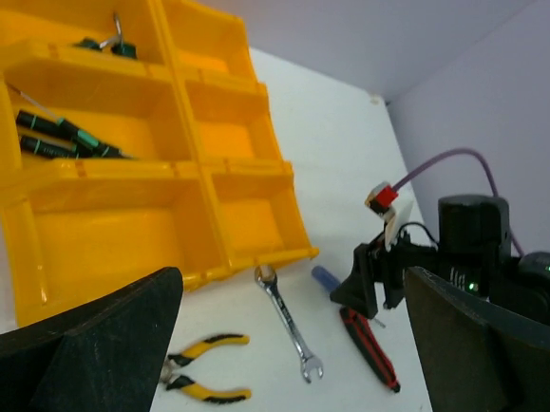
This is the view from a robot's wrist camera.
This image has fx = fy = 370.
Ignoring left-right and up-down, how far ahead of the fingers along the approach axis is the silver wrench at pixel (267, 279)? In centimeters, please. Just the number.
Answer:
18.6
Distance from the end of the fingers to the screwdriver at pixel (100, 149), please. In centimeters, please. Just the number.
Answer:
33.2
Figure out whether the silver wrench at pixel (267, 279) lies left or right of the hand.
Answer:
left
